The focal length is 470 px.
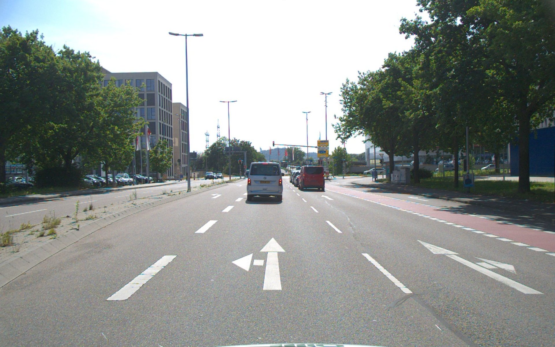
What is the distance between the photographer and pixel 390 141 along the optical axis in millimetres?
57608

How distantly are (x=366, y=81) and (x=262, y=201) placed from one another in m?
35.9

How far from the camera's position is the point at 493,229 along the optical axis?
12.9 meters

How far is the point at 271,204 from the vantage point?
21.5 m

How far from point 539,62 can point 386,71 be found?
26.6m

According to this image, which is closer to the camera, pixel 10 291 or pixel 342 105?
pixel 10 291

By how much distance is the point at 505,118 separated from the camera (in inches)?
1124

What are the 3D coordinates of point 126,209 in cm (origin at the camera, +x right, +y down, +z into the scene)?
(-528, 125, 1581)

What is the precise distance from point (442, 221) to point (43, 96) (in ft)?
86.2

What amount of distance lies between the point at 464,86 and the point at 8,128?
27995mm

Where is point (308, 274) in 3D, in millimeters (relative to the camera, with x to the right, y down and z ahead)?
(397, 1470, 6962)

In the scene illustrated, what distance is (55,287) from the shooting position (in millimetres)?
6030

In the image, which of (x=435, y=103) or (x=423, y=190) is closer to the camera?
(x=435, y=103)

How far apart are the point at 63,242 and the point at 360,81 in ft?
175

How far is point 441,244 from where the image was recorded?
10.1 m

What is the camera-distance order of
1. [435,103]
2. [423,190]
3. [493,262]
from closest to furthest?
[493,262] → [435,103] → [423,190]

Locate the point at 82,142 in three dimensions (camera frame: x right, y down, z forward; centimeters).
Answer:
(-1807, -247, 4234)

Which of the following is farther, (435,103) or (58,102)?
(58,102)

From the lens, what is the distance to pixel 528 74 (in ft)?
76.0

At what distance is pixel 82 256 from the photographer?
323 inches

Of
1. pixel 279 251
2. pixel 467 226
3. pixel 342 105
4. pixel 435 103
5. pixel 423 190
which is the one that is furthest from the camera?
pixel 342 105

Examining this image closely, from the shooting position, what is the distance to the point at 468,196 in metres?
27.0

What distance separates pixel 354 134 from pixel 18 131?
1490 inches
